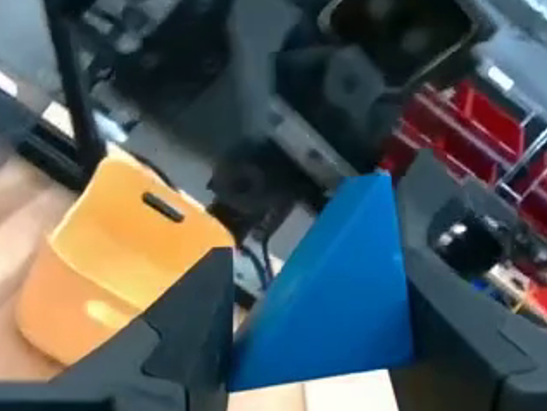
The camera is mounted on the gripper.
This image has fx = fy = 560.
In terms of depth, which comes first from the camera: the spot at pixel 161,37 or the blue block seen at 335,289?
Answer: The blue block seen at 335,289.
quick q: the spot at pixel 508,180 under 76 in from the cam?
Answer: No.
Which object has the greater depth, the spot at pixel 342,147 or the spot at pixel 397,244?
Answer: The spot at pixel 342,147.
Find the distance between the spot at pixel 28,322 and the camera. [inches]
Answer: ~14.1 in.
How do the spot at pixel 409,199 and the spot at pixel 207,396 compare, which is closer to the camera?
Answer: The spot at pixel 207,396.
